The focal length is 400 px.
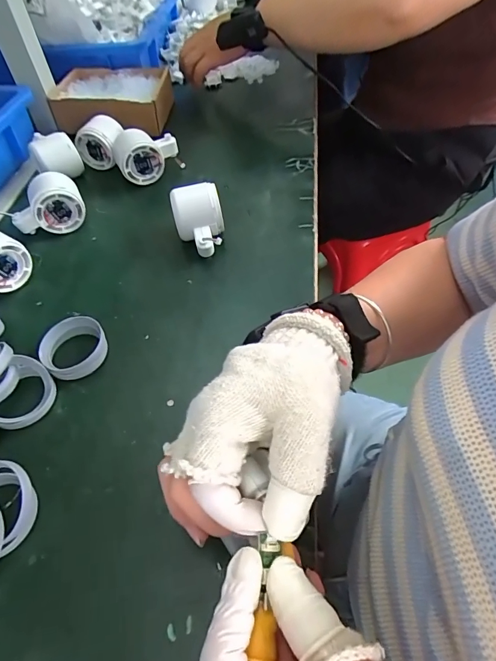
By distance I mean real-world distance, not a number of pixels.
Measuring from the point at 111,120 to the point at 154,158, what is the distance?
114 millimetres

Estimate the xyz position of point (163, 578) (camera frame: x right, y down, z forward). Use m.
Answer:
(-0.057, 0.166, 0.271)

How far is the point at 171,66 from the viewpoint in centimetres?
82.9

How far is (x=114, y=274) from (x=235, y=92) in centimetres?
52.7

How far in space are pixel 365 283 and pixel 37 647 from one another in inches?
13.30

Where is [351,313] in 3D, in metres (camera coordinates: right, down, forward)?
(0.070, -0.011, 0.271)

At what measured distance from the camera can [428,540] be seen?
24.8cm

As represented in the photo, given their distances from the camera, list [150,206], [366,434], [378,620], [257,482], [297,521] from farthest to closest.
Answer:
[150,206] > [366,434] > [378,620] > [257,482] > [297,521]

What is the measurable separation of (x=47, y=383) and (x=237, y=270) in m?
0.23

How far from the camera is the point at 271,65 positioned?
2.647 ft

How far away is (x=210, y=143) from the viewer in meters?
0.68

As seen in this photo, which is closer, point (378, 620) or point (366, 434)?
point (378, 620)

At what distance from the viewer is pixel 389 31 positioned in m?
0.53

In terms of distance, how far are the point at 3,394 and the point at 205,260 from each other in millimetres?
240

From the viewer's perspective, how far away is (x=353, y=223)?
2.873ft

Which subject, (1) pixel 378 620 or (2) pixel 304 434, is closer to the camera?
(2) pixel 304 434

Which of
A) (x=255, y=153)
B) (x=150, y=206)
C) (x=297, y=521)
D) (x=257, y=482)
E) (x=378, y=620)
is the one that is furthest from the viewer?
(x=255, y=153)

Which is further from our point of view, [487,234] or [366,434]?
[366,434]

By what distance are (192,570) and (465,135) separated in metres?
0.93

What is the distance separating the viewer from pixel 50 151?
1.790ft

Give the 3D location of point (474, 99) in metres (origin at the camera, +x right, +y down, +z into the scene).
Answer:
(0.439, -0.448, 0.781)

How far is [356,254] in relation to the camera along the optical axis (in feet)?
3.33

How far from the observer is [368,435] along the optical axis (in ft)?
1.55
